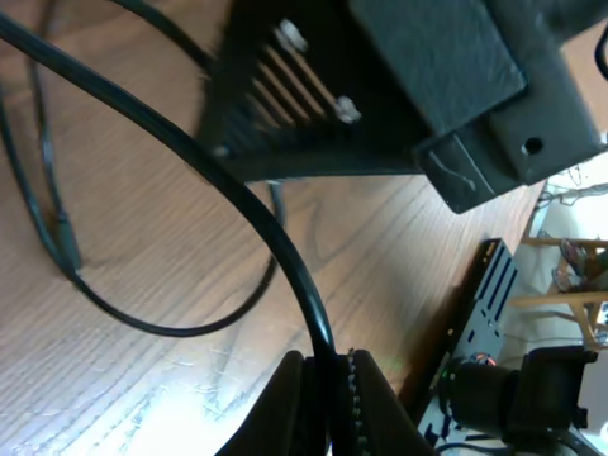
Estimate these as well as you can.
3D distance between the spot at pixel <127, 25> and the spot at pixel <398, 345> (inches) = 13.9
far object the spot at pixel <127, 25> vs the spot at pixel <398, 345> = spot at pixel <398, 345>
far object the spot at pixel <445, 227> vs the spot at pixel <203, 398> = spot at pixel <445, 227>
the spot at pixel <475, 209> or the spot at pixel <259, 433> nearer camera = spot at pixel <259, 433>
